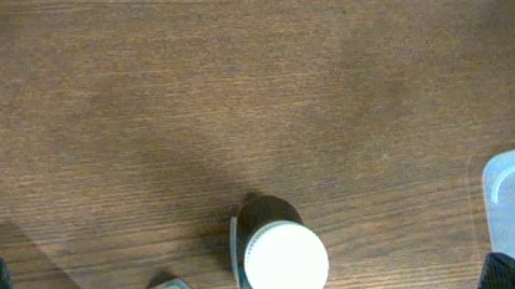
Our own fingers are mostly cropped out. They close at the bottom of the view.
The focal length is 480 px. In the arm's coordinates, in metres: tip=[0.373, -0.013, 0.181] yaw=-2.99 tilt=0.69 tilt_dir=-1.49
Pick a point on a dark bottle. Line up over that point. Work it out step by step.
Dark bottle: at (281, 263)
Spot straight below the gripper: (226, 246)
Gap right in the picture ≈ 0.018 m
Gap up in the picture ≈ -0.002 m
Picture right, in the arm's axes = (cos(yaw), sin(yaw)) = (cos(-2.99), sin(-2.99)) = (-0.989, -0.151)
Picture up, in the arm's axes = (-sin(yaw), cos(yaw)) = (0.151, -0.989)
Move = gap right · picture right + gap up · picture up = 0.018 · (-0.989, -0.151) + (-0.002) · (0.151, -0.989) = (-0.018, -0.001) m
Target = tip + move = (0.373, -0.013) + (-0.018, -0.001) = (0.355, -0.014) m
Length of the move = √((-0.018)² + (-0.001)²) = 0.018 m
Lined up already (within 0.02 m)? 0.018 < 0.02, so yes
